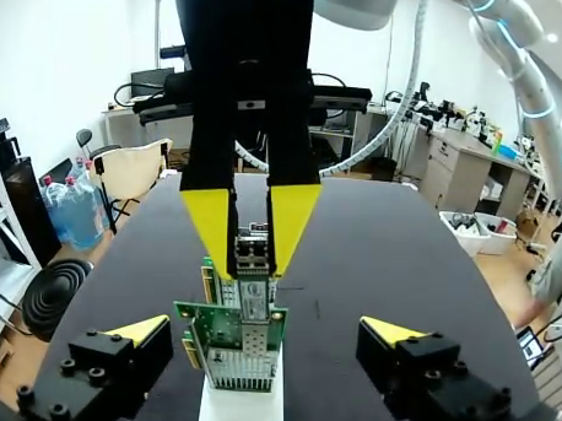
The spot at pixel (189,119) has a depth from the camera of 273.1 cm.
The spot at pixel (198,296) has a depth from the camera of 31.3 cm.
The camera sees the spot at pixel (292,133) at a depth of 11.8 cm.
